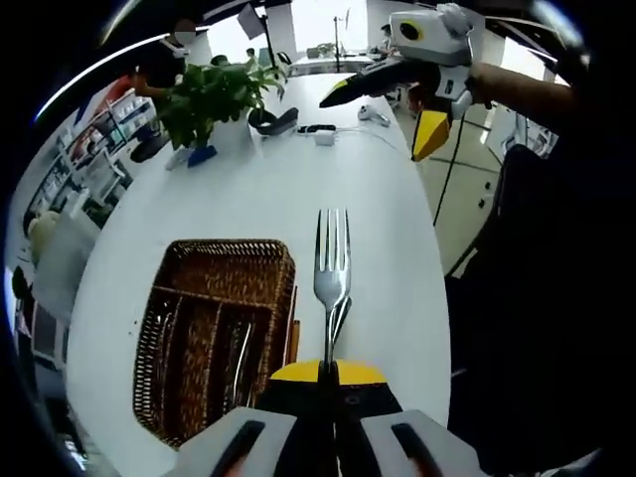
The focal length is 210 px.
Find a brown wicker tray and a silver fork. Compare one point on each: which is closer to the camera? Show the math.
Brown wicker tray: at (202, 285), depth: about 31.8 cm
Silver fork: at (332, 270), depth: about 14.1 cm
Compare the depths: 14.1 < 31.8
Answer: silver fork
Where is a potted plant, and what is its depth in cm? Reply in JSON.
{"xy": [215, 94], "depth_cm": 34.3}
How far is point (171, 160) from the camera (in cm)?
56.8
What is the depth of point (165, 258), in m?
0.302
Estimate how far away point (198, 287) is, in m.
0.316
